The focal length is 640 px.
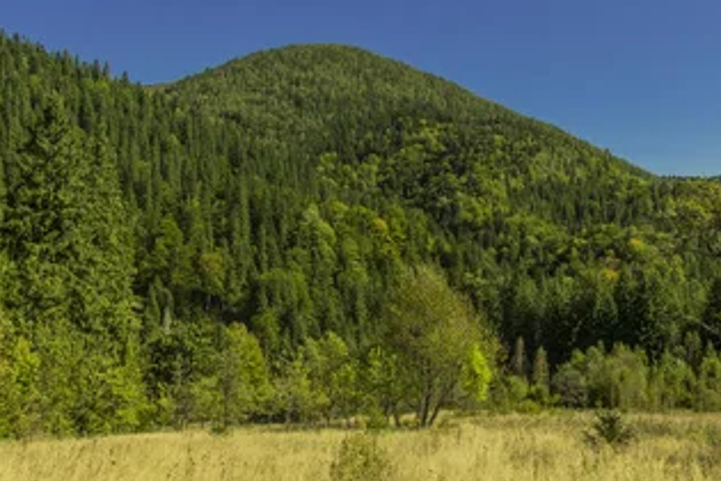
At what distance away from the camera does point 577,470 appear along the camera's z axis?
30.2 feet

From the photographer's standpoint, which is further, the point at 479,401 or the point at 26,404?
the point at 479,401

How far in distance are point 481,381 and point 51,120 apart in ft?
142

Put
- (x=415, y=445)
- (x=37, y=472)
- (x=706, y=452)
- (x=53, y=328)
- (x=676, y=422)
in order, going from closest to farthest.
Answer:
(x=37, y=472) < (x=706, y=452) < (x=415, y=445) < (x=676, y=422) < (x=53, y=328)

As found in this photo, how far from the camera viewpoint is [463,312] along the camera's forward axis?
37169mm

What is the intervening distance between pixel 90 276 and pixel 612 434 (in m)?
28.6

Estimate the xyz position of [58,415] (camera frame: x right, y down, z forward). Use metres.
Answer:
(-10.62, 6.28, 26.75)

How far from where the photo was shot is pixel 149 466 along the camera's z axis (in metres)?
10.3

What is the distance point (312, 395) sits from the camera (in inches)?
2536

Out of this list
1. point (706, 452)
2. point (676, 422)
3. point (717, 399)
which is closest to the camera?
point (706, 452)

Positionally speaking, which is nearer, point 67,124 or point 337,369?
point 67,124

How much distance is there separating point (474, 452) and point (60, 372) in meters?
20.6

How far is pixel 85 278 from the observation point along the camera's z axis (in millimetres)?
35548

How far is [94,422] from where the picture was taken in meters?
31.3

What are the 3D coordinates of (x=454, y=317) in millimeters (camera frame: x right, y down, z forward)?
(5447, 4205, 35574)

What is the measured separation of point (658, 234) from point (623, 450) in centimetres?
831

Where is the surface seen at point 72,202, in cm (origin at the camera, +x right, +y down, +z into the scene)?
(-1357, -202, 3466)

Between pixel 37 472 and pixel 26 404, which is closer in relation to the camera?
pixel 37 472

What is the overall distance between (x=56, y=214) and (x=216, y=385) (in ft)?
107

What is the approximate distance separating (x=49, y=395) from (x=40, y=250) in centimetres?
930

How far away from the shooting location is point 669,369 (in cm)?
7462

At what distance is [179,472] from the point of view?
31.0 feet

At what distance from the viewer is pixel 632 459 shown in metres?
10.1
